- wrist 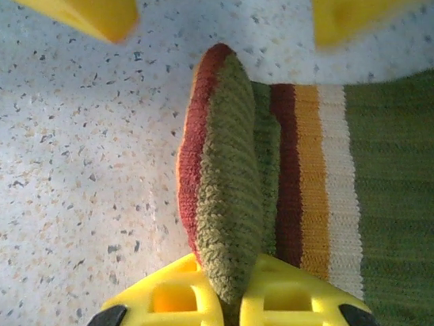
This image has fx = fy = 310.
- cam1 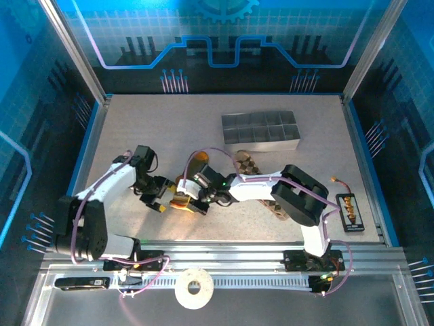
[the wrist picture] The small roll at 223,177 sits 3 cm from the gripper's fingertips.
